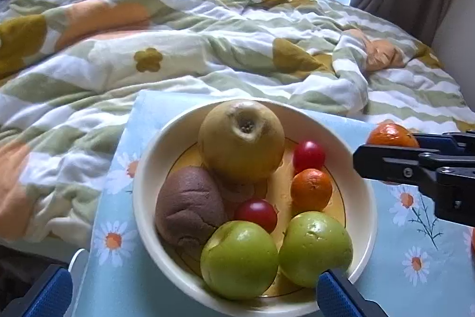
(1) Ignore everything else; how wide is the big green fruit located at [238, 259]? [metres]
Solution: 0.049 metres
